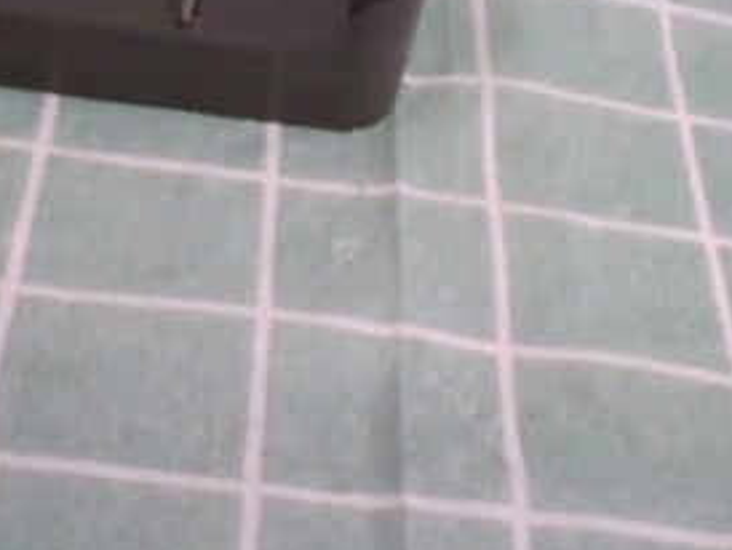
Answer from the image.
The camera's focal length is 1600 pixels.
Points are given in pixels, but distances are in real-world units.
Measured point to point, point (583, 276) and point (578, 356) are 2cm apart.
The estimated depth of point (62, 116) from the camera is 33cm.
The picture puts point (204, 391) at a depth of 29cm.
Seen from the camera, point (578, 356) lies at a depth of 32cm.
Point (492, 359) appears at a camera distance of 31cm.
Of point (583, 276) and point (415, 511), the more distant from the viewpoint is point (583, 276).
